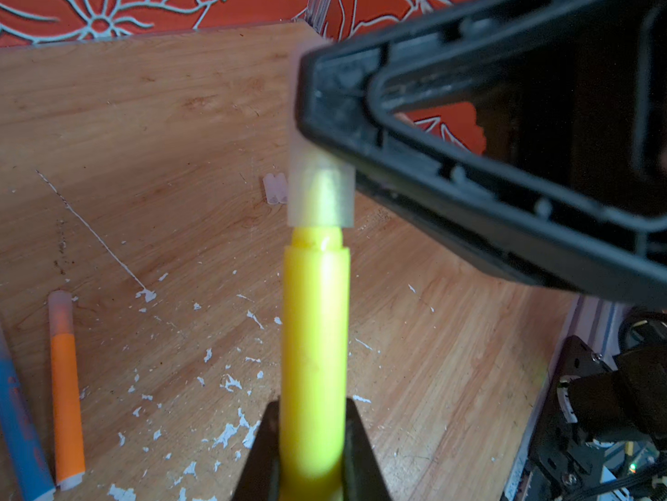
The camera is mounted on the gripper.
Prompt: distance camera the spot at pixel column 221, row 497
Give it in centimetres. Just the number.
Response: 22.9

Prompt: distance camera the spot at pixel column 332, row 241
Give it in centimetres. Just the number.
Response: 6.8

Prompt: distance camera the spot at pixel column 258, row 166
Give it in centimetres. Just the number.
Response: 40.4

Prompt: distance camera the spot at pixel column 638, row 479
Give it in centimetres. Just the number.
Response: 33.3

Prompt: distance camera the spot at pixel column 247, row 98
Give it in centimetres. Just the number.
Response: 46.3

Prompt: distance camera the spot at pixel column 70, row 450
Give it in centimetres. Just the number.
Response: 19.6

